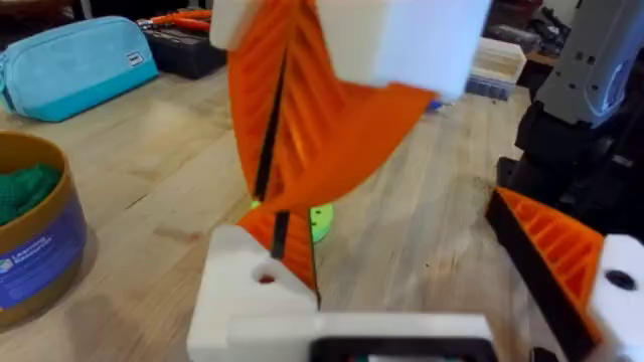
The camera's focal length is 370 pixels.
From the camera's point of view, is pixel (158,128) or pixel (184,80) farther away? Pixel (184,80)
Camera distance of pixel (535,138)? 41.9 cm
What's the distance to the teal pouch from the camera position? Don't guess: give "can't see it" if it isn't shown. 50.9 cm
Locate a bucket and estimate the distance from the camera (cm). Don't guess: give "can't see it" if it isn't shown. (36,250), 25.1 cm
